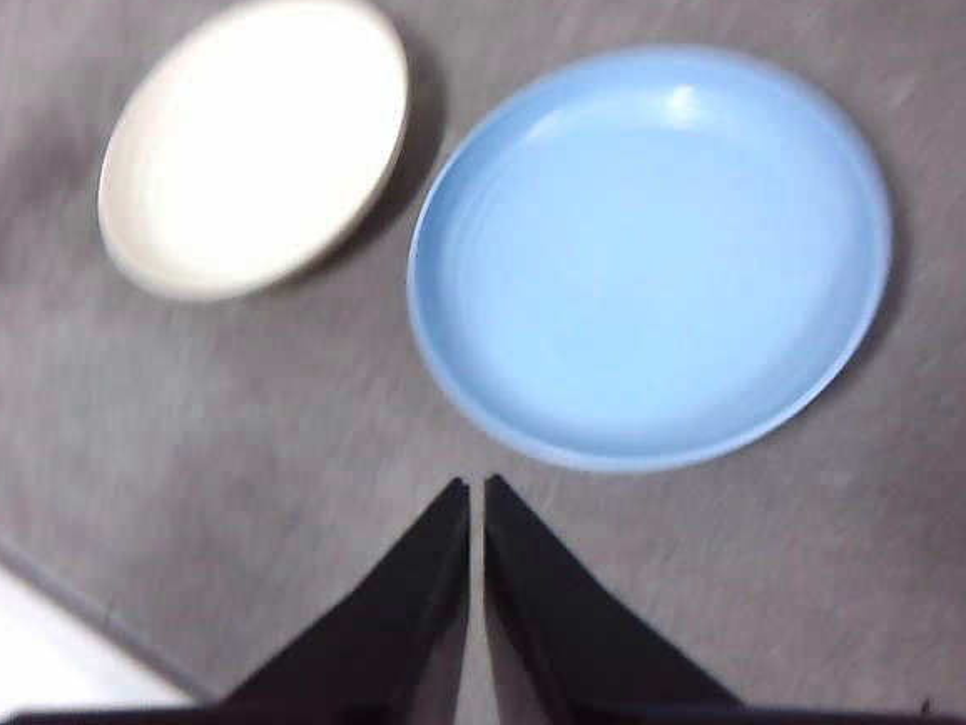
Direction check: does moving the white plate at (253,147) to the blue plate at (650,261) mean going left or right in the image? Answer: right
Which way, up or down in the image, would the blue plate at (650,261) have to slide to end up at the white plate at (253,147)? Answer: up
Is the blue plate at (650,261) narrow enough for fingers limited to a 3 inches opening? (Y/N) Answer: N
